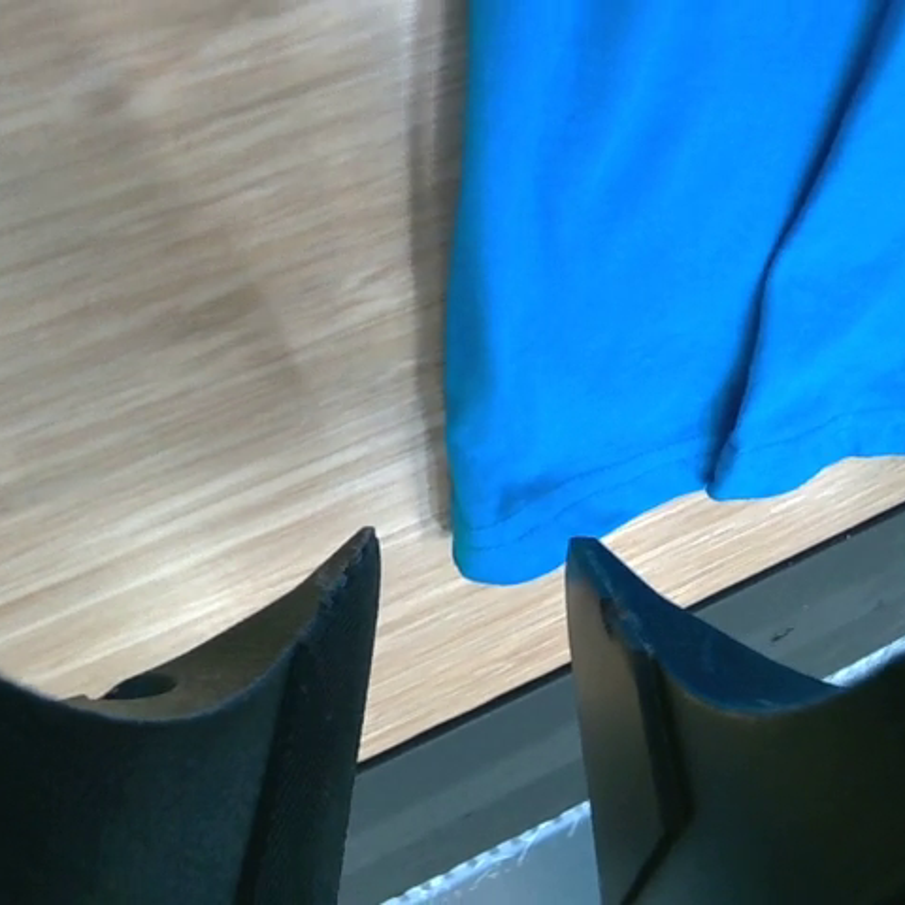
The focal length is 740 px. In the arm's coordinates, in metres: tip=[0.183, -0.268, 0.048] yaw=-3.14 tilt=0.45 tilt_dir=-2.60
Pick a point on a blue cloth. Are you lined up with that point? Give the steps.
Blue cloth: pixel (775, 240)
Going straight down, the gripper lands at: (415, 441)
Gap right in the image ≈ 0.089 m
Gap up in the image ≈ 0.041 m
Image right, in the arm's axes = (cos(yaw), sin(yaw)) = (cos(-3.14), sin(-3.14)) = (-1.000, -0.002)
Image up, in the arm's axes = (-sin(yaw), cos(yaw)) = (0.002, -1.000)
Move = gap right * image right + gap up * image up = 0.089 * (-1.000, -0.002) + 0.041 * (0.002, -1.000) = (-0.089, -0.041) m
New position = tip + move = (0.183, -0.268) + (-0.089, -0.041) = (0.094, -0.309) m
Length of the move = sqrt((-0.089)^2 + (-0.041)^2) = 0.098 m
Lined up (within 0.02 m)? 0.098 >= 0.02, so no
